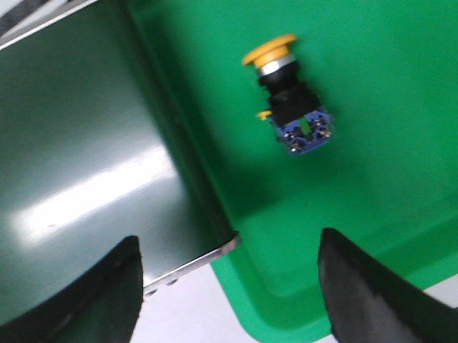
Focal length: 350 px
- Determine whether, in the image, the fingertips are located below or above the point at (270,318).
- above
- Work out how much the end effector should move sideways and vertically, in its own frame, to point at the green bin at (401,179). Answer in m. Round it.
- 0.13 m right; 0.03 m down
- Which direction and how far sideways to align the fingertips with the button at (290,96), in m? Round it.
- 0.04 m right
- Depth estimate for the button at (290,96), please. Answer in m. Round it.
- around 0.23 m
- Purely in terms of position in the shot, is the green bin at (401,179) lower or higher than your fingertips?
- higher
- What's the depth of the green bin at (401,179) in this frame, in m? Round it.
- around 0.26 m
